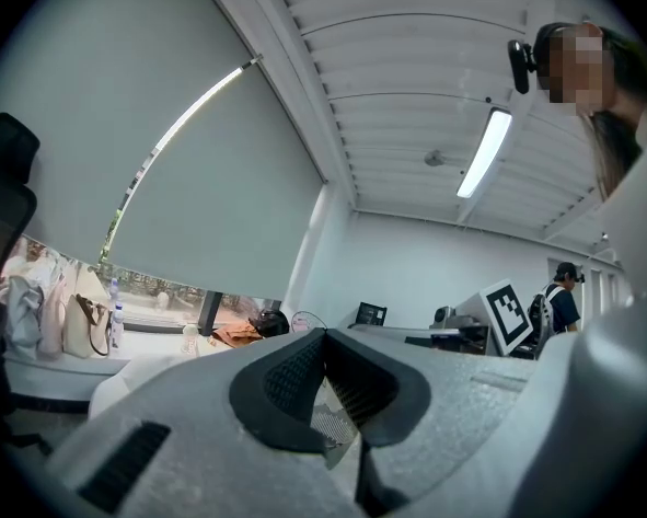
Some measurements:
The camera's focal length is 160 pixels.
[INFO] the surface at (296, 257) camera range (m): 2.10
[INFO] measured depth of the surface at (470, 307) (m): 0.14
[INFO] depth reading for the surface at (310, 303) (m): 2.23
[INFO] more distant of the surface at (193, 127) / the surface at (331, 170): surface at (331, 170)
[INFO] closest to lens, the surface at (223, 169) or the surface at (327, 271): surface at (223, 169)
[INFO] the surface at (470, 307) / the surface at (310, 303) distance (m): 2.19
